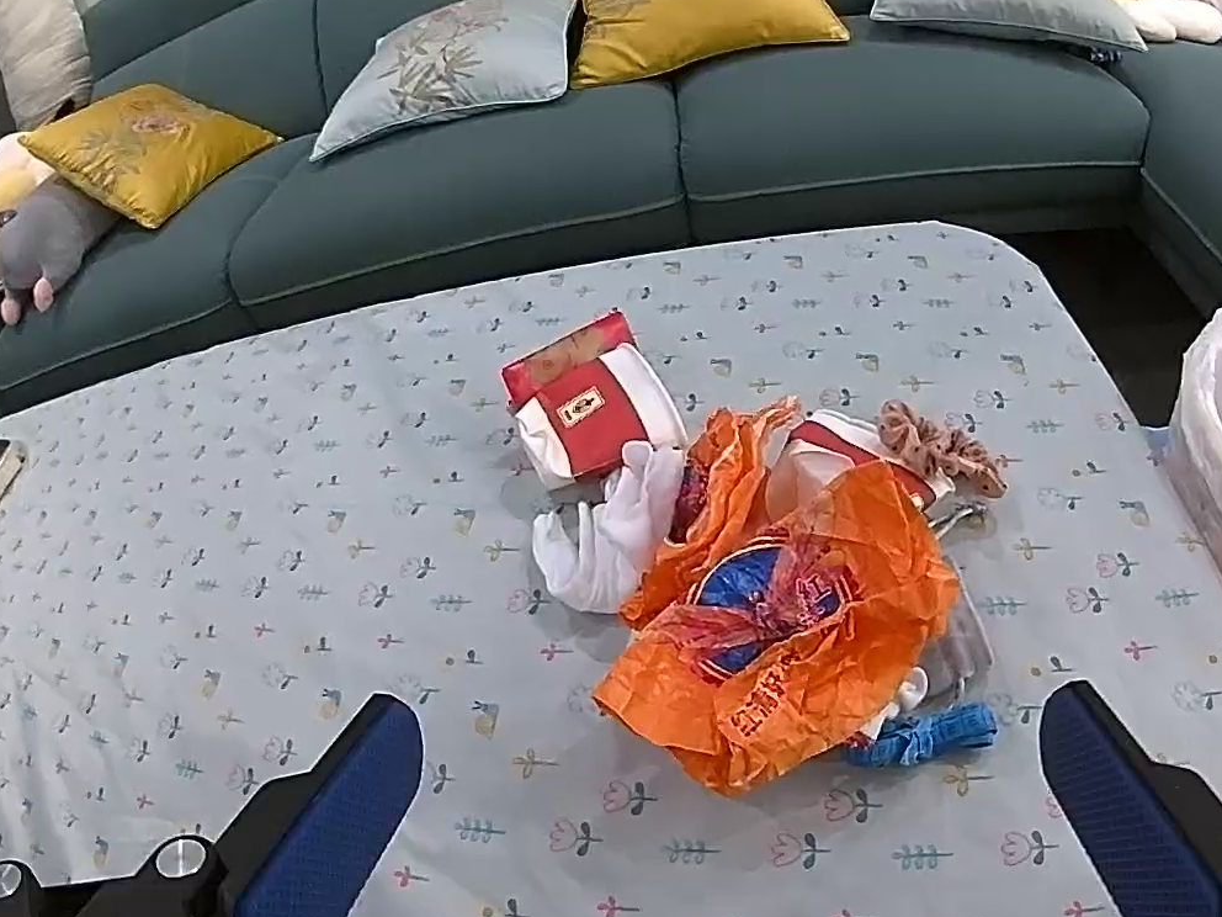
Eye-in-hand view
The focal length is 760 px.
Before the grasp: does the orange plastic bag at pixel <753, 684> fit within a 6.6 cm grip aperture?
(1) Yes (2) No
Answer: (2)
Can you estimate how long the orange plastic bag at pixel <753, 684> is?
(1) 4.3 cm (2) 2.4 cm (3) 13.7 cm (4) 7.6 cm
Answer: (3)
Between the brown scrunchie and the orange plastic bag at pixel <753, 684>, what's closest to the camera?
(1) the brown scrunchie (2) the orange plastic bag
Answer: (2)
